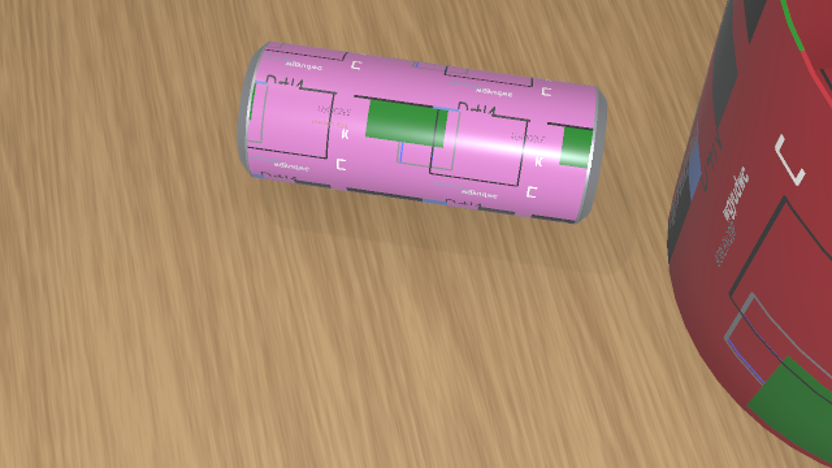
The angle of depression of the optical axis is 67 degrees.
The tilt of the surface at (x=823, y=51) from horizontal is 84 degrees.
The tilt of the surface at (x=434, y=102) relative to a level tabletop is 2 degrees.
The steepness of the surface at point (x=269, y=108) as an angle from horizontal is 27 degrees.
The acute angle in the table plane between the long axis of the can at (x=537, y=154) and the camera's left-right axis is 9 degrees.
